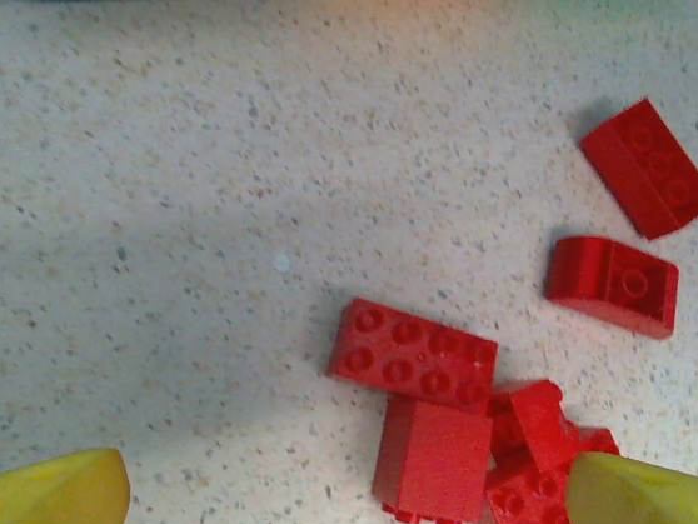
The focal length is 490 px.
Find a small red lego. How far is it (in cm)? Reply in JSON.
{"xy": [637, 156], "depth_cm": 23.5}
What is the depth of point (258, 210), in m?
0.209
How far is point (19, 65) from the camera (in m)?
0.199
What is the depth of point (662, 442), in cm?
23.0
